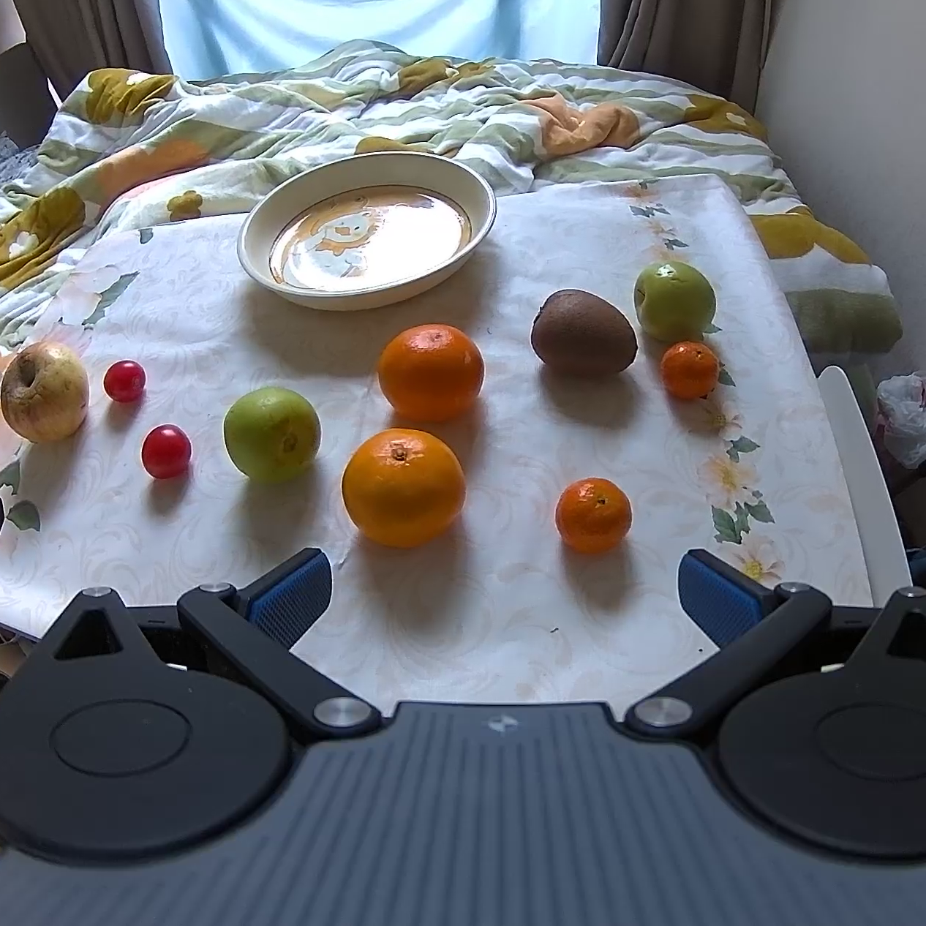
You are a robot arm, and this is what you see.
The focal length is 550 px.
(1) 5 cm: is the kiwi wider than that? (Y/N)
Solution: Y
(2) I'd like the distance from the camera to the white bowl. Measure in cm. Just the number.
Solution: 38.1
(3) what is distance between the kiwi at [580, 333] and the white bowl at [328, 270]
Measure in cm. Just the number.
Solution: 19.8
